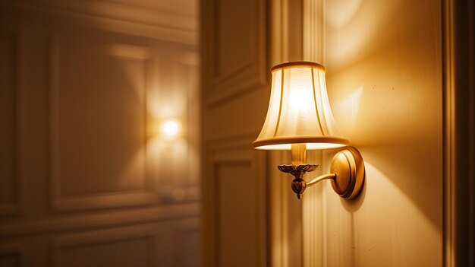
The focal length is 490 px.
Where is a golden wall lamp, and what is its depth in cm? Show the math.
Pixel: (309, 128)
Edge pixels: (277, 66), (342, 197)
Size in the image = √((342 - 277)² + (197 - 66)²) = 146 px
True size ≈ 23.6 cm
Distance = focal length · true size / size in the image = 490 · 23.6 / 146 = 79.2 cm
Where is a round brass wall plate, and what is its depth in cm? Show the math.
Pixel: (347, 173)
Edge pixels: (347, 147), (348, 198)
Size in the image = √((348 - 347)² + (198 - 147)²) = 51 px
True size ≈ 9.1 cm
Distance = focal length · true size / size in the image = 490 · 9.1 / 51 = 87.4 cm
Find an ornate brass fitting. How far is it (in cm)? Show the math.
Pixel: (338, 174)
Edge pixels: (277, 166), (363, 175)
Size in the image = √((363 - 277)² + (175 - 166)²) = 86 px
True size ≈ 15.3 cm
Distance = focal length · true size / size in the image = 490 · 15.3 / 86 = 87.2 cm
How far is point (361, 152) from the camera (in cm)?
86.0
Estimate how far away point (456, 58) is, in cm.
68.3
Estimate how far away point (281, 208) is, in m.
0.994
